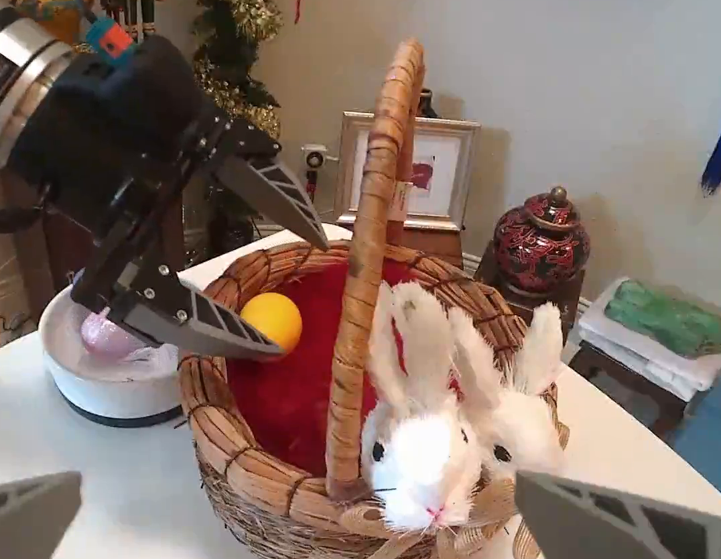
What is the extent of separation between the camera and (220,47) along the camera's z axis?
4.378ft

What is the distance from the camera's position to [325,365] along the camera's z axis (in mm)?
429

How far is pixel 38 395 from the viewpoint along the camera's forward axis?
478mm

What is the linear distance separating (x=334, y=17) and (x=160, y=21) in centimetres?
45.8

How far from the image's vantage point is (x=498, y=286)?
155.9 centimetres

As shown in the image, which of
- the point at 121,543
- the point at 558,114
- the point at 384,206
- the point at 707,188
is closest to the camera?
the point at 384,206

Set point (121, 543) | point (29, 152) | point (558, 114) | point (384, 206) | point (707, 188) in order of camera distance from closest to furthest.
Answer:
point (384, 206) → point (29, 152) → point (121, 543) → point (707, 188) → point (558, 114)

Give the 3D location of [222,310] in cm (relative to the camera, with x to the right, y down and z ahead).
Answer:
(-6.8, 1.5, 32.1)

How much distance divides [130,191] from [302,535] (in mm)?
192

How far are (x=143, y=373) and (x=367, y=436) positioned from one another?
0.255m

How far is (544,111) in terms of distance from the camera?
156.1cm

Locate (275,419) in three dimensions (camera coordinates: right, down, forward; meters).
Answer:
(-0.048, 0.081, 0.371)

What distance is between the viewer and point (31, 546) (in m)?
0.085

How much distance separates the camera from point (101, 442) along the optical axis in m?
0.453

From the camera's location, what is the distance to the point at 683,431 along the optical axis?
1378mm

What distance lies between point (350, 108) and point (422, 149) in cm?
24.4

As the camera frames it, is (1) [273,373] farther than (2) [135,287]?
Yes

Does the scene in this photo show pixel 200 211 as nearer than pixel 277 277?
No

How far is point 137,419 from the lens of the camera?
0.466 meters

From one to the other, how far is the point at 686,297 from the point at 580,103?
53.5 cm

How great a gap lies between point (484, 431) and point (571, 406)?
0.875 ft

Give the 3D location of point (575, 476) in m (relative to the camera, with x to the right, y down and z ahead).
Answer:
(0.163, 0.146, 0.486)
